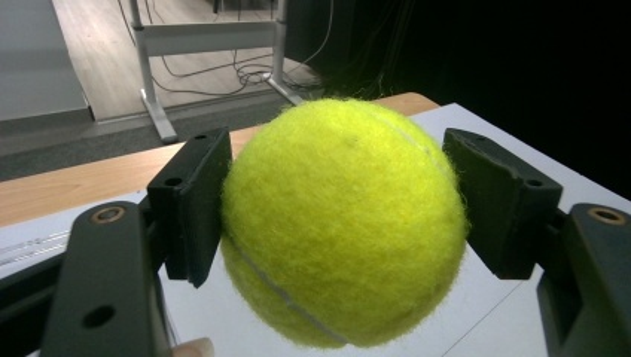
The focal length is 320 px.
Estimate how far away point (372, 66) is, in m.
1.792
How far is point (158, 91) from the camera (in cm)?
191.3
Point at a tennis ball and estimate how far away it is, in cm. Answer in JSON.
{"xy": [343, 210], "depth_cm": 7.6}
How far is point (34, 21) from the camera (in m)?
1.318
